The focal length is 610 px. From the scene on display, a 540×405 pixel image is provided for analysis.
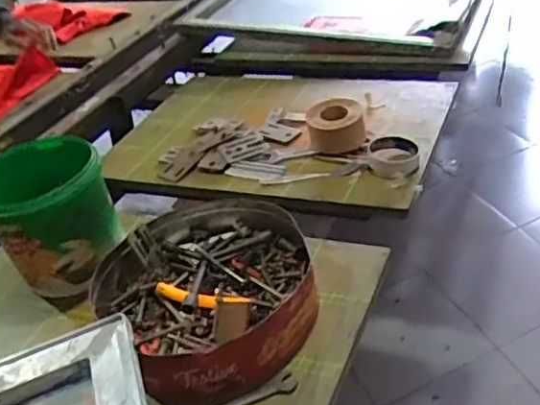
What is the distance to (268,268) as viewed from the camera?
0.774 metres

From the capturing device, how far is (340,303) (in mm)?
732

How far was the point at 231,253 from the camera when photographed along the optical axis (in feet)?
2.599

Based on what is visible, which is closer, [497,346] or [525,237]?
[497,346]

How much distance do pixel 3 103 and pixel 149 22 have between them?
1.360ft

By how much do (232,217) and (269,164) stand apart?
0.193 m

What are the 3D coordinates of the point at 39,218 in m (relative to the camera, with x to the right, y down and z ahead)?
(-0.279, 0.019, 0.772)

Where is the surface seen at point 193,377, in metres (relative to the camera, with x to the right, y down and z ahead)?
(-0.081, 0.186, 0.654)

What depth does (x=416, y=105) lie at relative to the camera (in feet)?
3.531

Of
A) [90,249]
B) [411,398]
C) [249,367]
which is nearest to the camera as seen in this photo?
[249,367]

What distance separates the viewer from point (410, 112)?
3.507ft

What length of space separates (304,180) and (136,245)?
297mm

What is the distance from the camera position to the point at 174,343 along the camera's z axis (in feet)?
2.347

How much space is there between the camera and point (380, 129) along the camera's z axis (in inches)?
41.97

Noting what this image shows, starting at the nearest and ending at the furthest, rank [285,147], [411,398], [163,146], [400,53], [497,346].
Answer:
[285,147] < [163,146] < [400,53] < [411,398] < [497,346]

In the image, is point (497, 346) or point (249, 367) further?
point (497, 346)

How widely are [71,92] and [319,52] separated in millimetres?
546

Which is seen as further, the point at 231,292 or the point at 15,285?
the point at 15,285

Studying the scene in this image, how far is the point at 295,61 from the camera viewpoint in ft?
4.571

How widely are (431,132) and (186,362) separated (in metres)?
0.588

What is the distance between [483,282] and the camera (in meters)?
1.876

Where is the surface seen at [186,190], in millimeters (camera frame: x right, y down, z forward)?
(-140, -20, 1046)

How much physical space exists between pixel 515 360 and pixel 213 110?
44.05 inches
